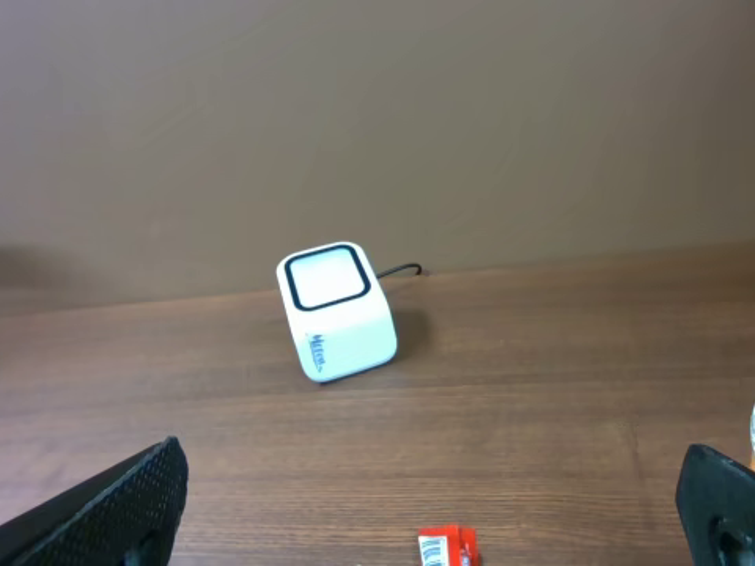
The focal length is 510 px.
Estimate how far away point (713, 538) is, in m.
0.084
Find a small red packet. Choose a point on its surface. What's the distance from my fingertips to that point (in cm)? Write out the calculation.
Where the fingertips would meet: at (431, 469), depth: about 9.5 cm
Small red packet: at (456, 535), depth: about 29.0 cm
Ahead = object depth - fingertip depth = 29.0 - 9.5 = 19.5 cm
Right of the fingertips: about 1.4 cm
Down from the fingertips: about 11.0 cm
Total distance = sqrt(ahead^2 + right^2 + down^2) = sqrt(19.5^2 + 1.4^2 + 11.0^2) = 22.4 cm
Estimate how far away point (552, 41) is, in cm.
51.6
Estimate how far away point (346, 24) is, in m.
0.528
